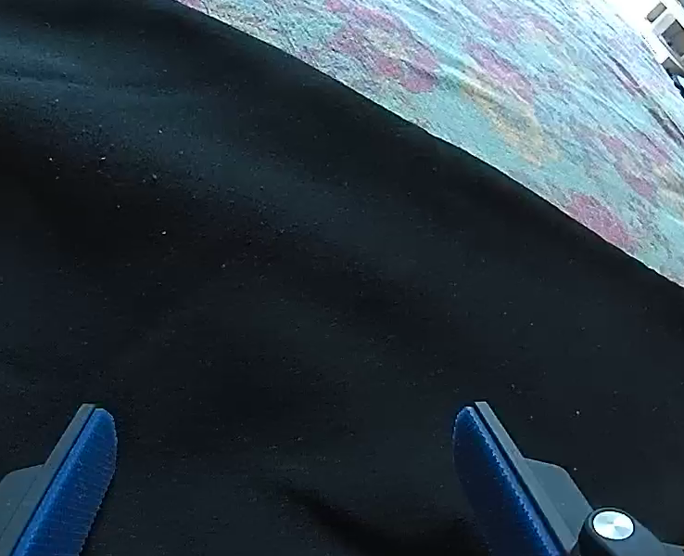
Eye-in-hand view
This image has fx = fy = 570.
Range to the point at <96, 239> (inches)? Roughly is fine. -> 5 inches.
What's the distance from my viewpoint to the surface at <200, 392> (inches)? Roughly is fine. -> 5 inches.
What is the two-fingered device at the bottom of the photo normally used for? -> It is normally used for grasping and holding objects.
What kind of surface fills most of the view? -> Black fabric
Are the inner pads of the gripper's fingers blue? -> Yes, the inner pads of the gripper's fingers are blue.
Between the surface at <335, 493> and the surface at <42, 482>, what's closest to the camera? -> The surface at <42, 482>.
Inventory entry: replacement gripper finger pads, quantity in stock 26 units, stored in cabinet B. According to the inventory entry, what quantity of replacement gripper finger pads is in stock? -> 26 units
Tell me how far it is between the surface at <335, 493> and the point at <96, 239>. Measure in inches. Roughly is fine. -> 3 inches.
